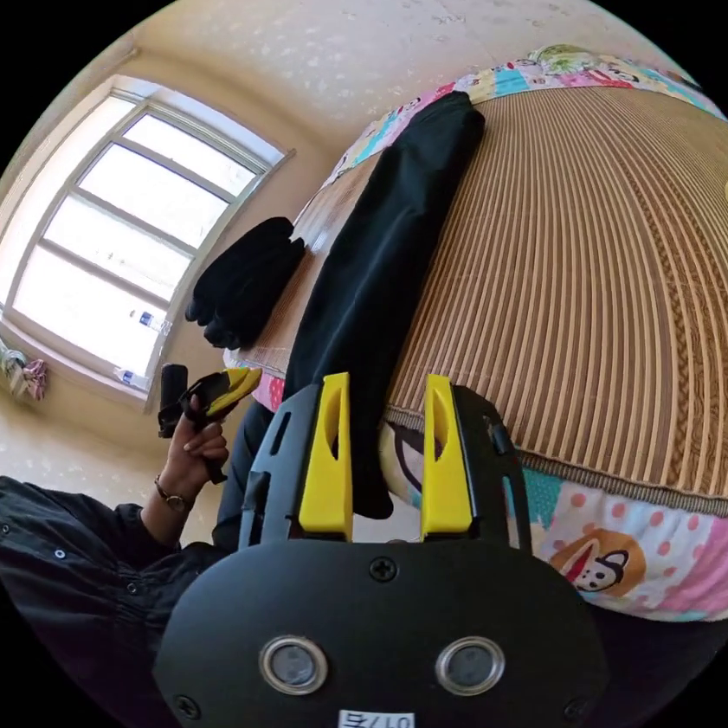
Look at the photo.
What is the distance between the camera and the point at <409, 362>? 18.7 cm from the camera.
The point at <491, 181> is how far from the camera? About 20.2 cm from the camera.
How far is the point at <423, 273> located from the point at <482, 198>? Around 11.3 cm, point to point.
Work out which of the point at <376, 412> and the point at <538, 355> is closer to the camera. The point at <538, 355> is closer.
